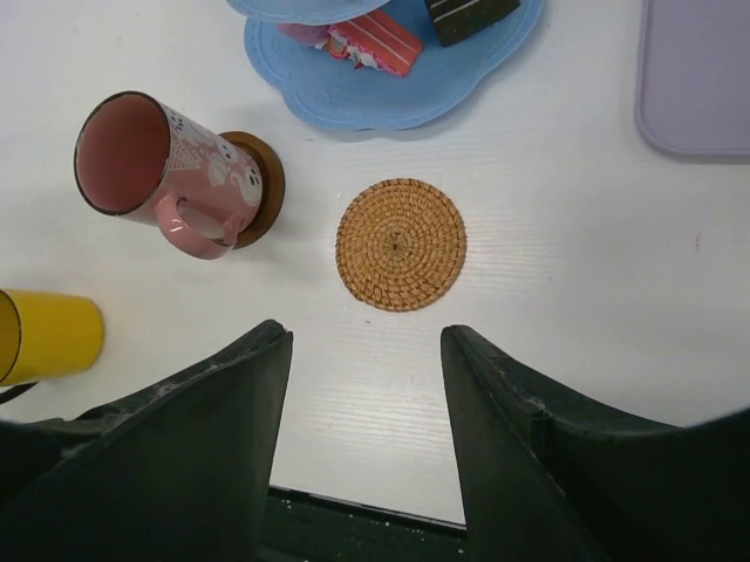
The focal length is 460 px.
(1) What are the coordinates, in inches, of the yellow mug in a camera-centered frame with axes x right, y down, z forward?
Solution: (-11.3, 1.9, 16.1)
